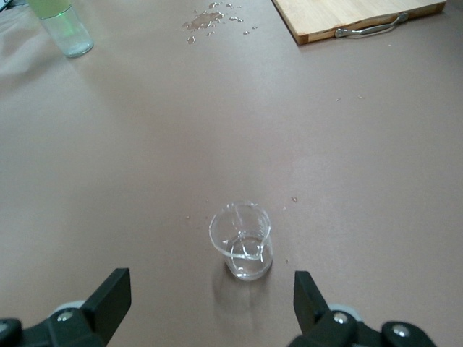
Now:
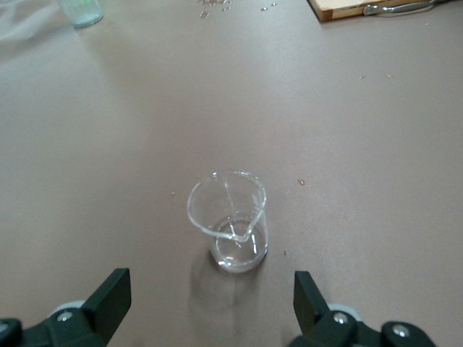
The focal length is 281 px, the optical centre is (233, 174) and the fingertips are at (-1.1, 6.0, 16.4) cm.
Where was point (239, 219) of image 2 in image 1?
[247, 235]
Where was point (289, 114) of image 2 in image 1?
[278, 138]
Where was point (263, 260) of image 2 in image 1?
[270, 268]
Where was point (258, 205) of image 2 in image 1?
[263, 227]
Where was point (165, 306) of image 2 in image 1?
[195, 312]
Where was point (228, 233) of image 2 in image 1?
[242, 254]
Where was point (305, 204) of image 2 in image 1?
[299, 218]
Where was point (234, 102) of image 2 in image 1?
[229, 128]
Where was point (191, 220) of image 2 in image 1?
[213, 245]
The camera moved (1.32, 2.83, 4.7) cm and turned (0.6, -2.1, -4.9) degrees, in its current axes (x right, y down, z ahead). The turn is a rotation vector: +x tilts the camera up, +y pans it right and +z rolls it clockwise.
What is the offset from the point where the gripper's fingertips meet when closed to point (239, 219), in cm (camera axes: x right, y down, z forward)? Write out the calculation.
Match in image 1: (247, 235)
Lens distortion: small
Without the rotation = (247, 235) rotated by (-0.6, 2.1, 4.9) degrees = (252, 240)
Disparity in y = 240 - 219 = 21 px
Pixels from centre = 240 - 174 = 66 px
Depth = (focal length × move down - pixels from centre × move ahead) / disparity = (281 × 2.83 - 66 × 4.7) / 21 = (795.23 - 310.2) / 21 = 485.03 / 21 = 23.1 cm
Right of the camera = (x - centre x) × depth / focal length = (239 - 233) × 23.1 / 281 = 0.5 cm
Down from the camera = (y - centre y) × depth / focal length = (219 - 174) × 23.1 / 281 = 3.7 cm
From the fingertips = (right, down, depth) - fingertips = (0.5, 3.7, 23.1) - (-1.1, 6.0, 16.4) = (1.6, -2.3, 6.7) cm
Would closing now pinch that exact spot? no
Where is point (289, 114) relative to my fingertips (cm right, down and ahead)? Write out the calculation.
Match in image 1: (278, 138)
Lens distortion: small
Without the rotation = (278, 138) rotated by (-0.6, 2.1, 4.9) degrees = (291, 145)
Disparity in y = 145 - 114 = 31 px
Pixels from centre = 145 - 174 = -29 px
Depth = (focal length × move down - pixels from centre × move ahead) / disparity = (281 × 2.83 - (-29) × 4.7) / 31 = (795.23 - (-136.3)) / 31 = 931.53 / 31 = 30.0 cm
Right of the camera = (x - centre x) × depth / focal length = (289 - 233) × 30.0 / 281 = 6.0 cm
Down from the camera = (y - centre y) × depth / focal length = (114 - 174) × 30.0 / 281 = -6.4 cm
From the fingertips = (right, down, depth) - fingertips = (6.0, -6.4, 30.0) - (-1.1, 6.0, 16.4) = (7.1, -12.4, 13.6) cm
Would closing now pinch that exact spot? no
